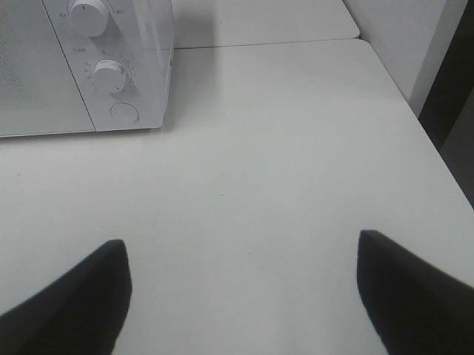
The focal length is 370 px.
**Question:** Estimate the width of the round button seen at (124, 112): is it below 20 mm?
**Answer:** no

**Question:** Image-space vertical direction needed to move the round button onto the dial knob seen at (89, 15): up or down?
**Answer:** up

